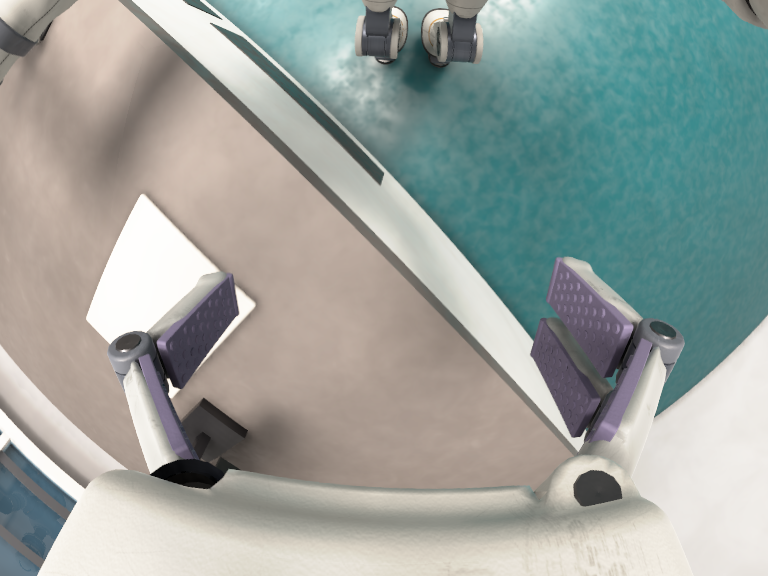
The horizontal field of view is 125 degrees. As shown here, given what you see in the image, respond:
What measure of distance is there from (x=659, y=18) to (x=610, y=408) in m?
1.59

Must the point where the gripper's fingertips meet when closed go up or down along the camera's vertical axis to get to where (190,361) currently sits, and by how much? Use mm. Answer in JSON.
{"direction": "down", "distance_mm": 18}

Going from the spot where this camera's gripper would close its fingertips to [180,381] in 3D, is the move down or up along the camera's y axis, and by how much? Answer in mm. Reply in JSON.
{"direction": "down", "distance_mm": 23}

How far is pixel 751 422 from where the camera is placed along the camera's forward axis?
3.474ft

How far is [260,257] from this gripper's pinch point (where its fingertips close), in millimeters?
325

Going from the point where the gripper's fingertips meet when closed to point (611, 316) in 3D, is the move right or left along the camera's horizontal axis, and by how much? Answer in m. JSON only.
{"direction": "right", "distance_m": 0.061}

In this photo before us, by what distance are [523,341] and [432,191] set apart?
0.57 m

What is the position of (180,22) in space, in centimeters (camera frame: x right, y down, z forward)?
(-37.2, -48.6, 43.8)

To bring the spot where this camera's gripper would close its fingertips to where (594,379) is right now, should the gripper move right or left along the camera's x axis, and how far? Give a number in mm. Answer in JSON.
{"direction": "right", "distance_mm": 65}

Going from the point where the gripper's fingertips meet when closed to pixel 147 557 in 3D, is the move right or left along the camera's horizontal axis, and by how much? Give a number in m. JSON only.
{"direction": "left", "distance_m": 0.027}

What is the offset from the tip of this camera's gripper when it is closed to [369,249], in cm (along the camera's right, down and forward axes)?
(-1.9, -4.9, 27.4)

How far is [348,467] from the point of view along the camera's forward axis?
1.959ft

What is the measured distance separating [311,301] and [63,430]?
98.7cm

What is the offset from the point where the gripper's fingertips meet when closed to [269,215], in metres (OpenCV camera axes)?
(-0.135, -0.089, 0.259)

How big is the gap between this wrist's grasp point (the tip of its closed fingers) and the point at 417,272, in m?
0.42

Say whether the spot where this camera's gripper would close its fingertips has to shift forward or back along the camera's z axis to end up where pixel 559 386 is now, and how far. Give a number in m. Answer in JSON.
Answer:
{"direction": "back", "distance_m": 0.021}

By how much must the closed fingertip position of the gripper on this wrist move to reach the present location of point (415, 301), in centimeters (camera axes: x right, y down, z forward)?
(3.7, 1.2, 30.2)

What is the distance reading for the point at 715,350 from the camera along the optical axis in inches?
55.08

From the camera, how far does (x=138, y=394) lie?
0.222ft

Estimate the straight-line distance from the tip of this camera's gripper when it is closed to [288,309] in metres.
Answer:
0.34
